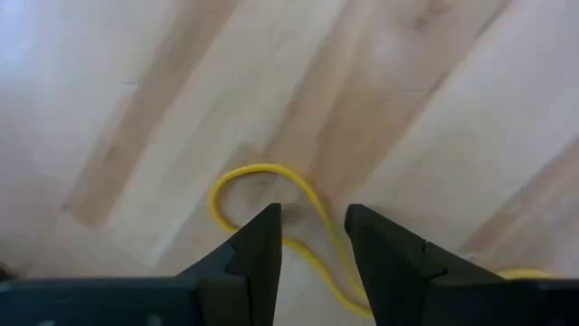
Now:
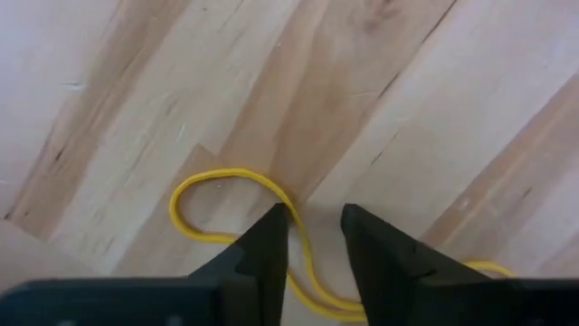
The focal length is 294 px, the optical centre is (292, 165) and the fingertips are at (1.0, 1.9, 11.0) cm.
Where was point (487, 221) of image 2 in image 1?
[540, 226]
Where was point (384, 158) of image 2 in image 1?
[427, 160]
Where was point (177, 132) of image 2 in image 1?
[223, 131]
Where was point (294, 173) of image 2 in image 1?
[333, 173]
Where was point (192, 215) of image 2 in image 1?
[230, 210]
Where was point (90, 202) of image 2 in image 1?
[140, 195]
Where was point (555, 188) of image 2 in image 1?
out of view
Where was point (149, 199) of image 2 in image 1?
[194, 193]
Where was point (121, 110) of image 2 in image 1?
[171, 108]
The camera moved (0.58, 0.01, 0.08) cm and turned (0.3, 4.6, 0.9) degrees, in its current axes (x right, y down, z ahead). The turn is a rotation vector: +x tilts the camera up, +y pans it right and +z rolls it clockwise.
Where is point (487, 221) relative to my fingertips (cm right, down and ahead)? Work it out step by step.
In image 1: (540, 226)
Lens distortion: small
With the camera's turn undone = (540, 226) rotated by (-0.3, -4.6, -0.9) degrees = (503, 220)
Disparity in x = 503 − 487 = 16 px
Pixels from centre = 503 − 292 = 211 px
Depth = (focal length × move right − pixels from centre × move ahead) ÷ disparity = (294 × 0.58 − 211 × 0.08) ÷ 16 = (170.52 − 16.88) ÷ 16 = 153.64 ÷ 16 = 9.6 cm
Right of the camera = (x − centre x) × depth ÷ focal length = (487 − 292) × 9.6 ÷ 294 = 6.4 cm
Down from the camera = (y − centre y) × depth ÷ focal length = (221 − 165) × 9.6 ÷ 294 = 1.8 cm
Offset = (right, down, depth) − fingertips = (6.4, 1.8, 9.6) − (1.0, 1.9, 11.0) = (5.4, -0.1, -1.4) cm
Between the fingers? no
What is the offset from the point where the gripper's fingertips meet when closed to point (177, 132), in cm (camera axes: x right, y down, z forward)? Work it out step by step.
In image 1: (223, 131)
Lens distortion: small
With the camera's turn undone = (223, 131) rotated by (-0.3, -4.6, -0.9) degrees = (197, 133)
Disparity in x = 197 − 177 = 20 px
Pixels from centre = 197 − 292 = -95 px
Depth = (focal length × move right − pixels from centre × move ahead) ÷ disparity = (294 × 0.58 − (-95) × 0.08) ÷ 20 = (170.52 − (-7.6)) ÷ 20 = 178.12 ÷ 20 = 8.9 cm
Right of the camera = (x − centre x) × depth ÷ focal length = (177 − 292) × 8.9 ÷ 294 = -3.5 cm
Down from the camera = (y − centre y) × depth ÷ focal length = (132 − 165) × 8.9 ÷ 294 = -1.0 cm
Offset = (right, down, depth) − fingertips = (-3.5, -1.0, 8.9) − (1.0, 1.9, 11.0) = (-4.5, -2.9, -2.1) cm
Between the fingers? no
